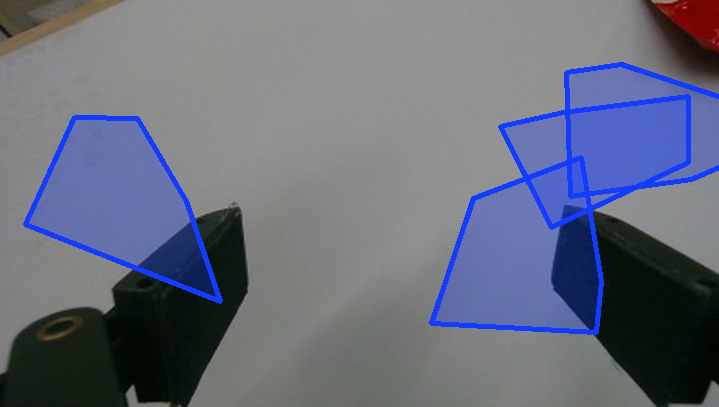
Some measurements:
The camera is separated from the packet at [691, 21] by 19.0cm.
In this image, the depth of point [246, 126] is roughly 21.0cm.
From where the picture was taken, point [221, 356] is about 13.8cm away.
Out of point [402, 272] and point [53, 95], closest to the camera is point [402, 272].
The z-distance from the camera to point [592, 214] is 8.8cm.
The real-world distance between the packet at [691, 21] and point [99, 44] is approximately 39.0cm.
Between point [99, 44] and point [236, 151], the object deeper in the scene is point [99, 44].
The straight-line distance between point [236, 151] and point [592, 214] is 16.9cm.
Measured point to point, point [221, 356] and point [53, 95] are 23.9cm apart.
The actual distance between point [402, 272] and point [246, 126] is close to 12.5cm.
